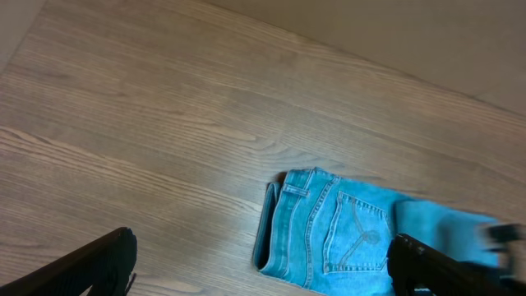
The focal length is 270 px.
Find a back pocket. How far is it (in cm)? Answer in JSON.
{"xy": [358, 238], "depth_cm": 48.9}
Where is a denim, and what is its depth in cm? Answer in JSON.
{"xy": [334, 217], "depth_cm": 48.6}
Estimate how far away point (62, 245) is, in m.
0.433
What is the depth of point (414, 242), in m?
0.082
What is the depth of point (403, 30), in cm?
49.1
